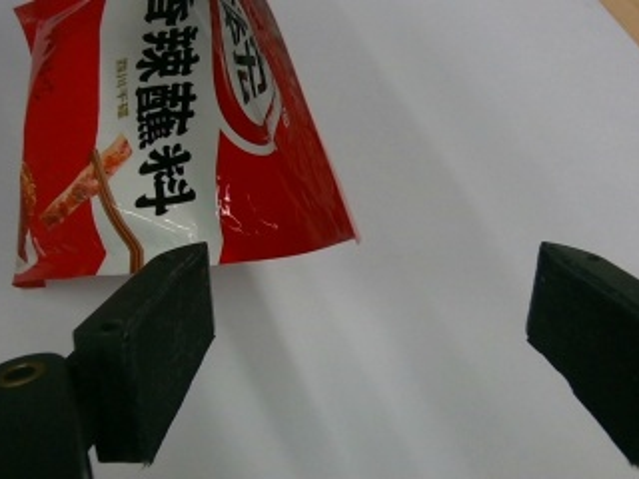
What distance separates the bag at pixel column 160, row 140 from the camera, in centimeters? Looks like 16.4 centimeters.
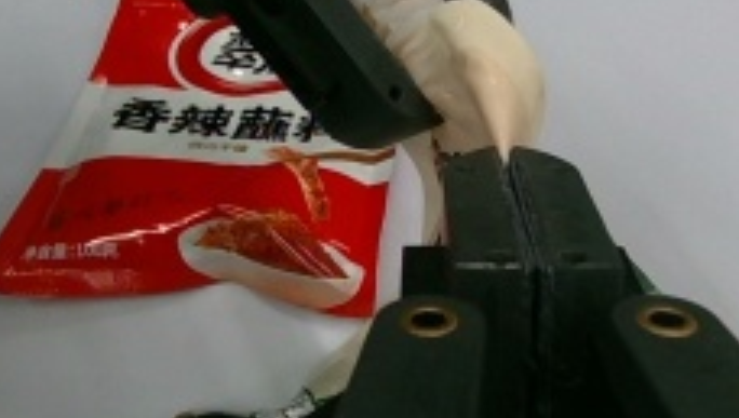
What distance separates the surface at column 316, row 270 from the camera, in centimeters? Looks like 27.7 centimeters.
